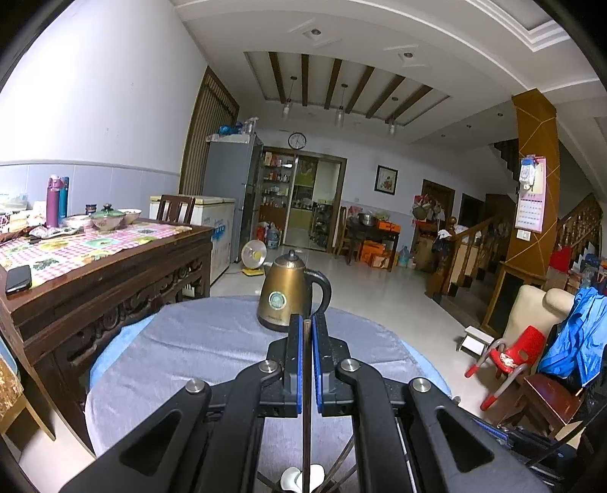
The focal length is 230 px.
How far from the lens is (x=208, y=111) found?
247.5cm

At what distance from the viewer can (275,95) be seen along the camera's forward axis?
3265 mm

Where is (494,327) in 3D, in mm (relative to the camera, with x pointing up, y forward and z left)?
(-673, 1658, -1911)

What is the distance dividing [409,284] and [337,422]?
3586 millimetres

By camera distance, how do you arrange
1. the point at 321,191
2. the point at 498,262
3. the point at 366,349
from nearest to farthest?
the point at 366,349
the point at 498,262
the point at 321,191

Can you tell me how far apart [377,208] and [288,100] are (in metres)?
2.849

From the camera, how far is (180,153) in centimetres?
216.9

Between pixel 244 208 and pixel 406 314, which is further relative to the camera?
pixel 244 208

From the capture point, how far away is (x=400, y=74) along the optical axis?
73.76 inches

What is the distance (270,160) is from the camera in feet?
15.221

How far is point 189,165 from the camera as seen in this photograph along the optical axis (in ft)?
8.108

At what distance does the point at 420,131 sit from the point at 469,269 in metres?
2.663

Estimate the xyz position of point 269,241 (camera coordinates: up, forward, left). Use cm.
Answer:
(37.0, 452.2, 65.5)

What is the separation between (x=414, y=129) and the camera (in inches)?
138.54

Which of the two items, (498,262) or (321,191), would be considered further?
(321,191)

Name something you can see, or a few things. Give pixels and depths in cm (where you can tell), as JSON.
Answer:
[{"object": "carved wooden sideboard", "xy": [114, 281], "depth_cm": 43.9}, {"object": "grey cloth", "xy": [205, 341], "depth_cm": 55.3}, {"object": "thin dark chopstick", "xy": [305, 398]}, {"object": "white spoon", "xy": [292, 480]}, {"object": "bronze electric kettle", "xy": [286, 294], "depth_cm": 66.5}]

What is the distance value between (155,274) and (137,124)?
161.7cm

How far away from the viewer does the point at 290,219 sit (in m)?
5.249
